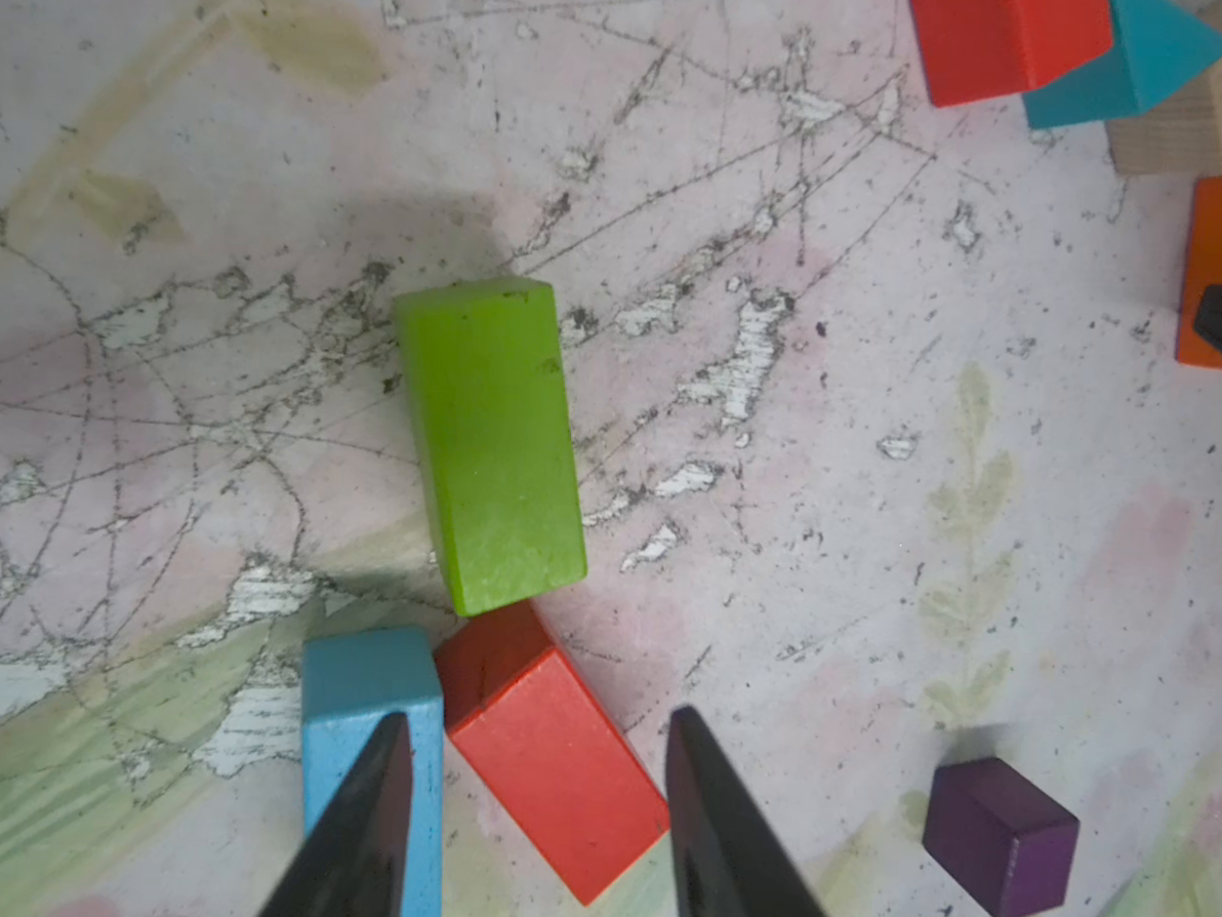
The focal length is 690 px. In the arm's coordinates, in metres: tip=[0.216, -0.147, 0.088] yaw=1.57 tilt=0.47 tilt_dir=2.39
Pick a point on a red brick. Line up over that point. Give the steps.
Red brick: at (562, 773)
Spot straight below the gripper: (464, 595)
Error right in the picture ≈ 0.022 m
Error up in the picture ≈ -0.043 m
Picture right, in the arm's axes = (cos(yaw), sin(yaw)) = (cos(1.57), sin(1.57)) = (0.001, 1.000)
Picture up, in the arm's axes = (-sin(yaw), cos(yaw)) = (-1.000, 0.001)
Move = error right × picture right + error up × picture up = 0.022 × (0.001, 1.000) + (-0.043) × (-1.000, 0.001) = (0.043, 0.022) m
Target = tip + move = (0.216, -0.147) + (0.043, 0.022) = (0.259, -0.125) m
Length of the move = √(0.043² + 0.022²) = 0.048 m
Lined up before moving (within 0.02 m)? 0.048 ≥ 0.02, so no
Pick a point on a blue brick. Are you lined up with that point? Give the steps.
Blue brick: at (362, 686)
Spot straight below the gripper: (464, 595)
Error right in the picture ≈ -0.020 m
Error up in the picture ≈ -0.020 m
Picture right, in the arm's axes = (cos(yaw), sin(yaw)) = (cos(1.57), sin(1.57)) = (0.001, 1.000)
Picture up, in the arm's axes = (-sin(yaw), cos(yaw)) = (-1.000, 0.001)
Move = error right × picture right + error up × picture up = -0.020 × (0.001, 1.000) + (-0.020) × (-1.000, 0.001) = (0.020, -0.020) m
Target = tip + move = (0.216, -0.147) + (0.020, -0.020) = (0.236, -0.167) m
Length of the move = √(0.020² + (-0.020)²) = 0.028 m
Lined up (within 0.02 m)? 0.028 ≥ 0.02, so no
